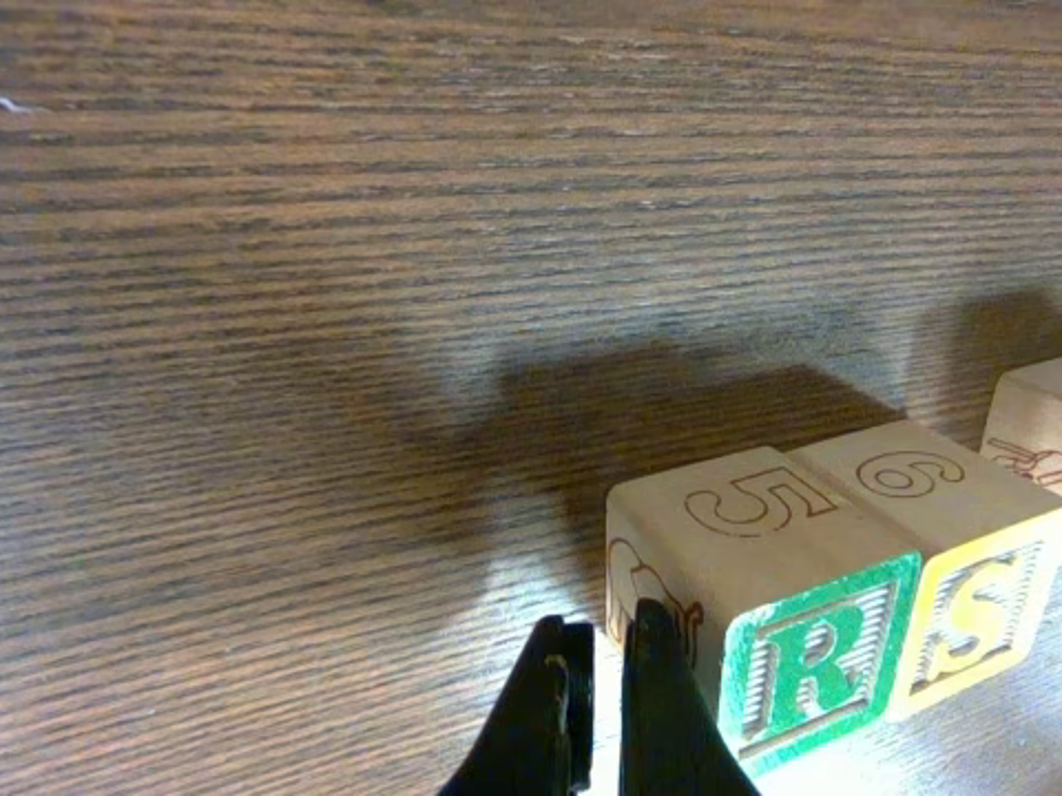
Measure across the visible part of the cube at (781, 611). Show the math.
Actual size ≈ 4.5 cm
Edge pixels: (647, 478), (882, 712)
Apparent size = √((882 − 647)² + (712 − 478)²) = 332 px
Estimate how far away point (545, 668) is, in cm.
7.6
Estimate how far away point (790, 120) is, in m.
0.095
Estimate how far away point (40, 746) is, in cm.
8.4
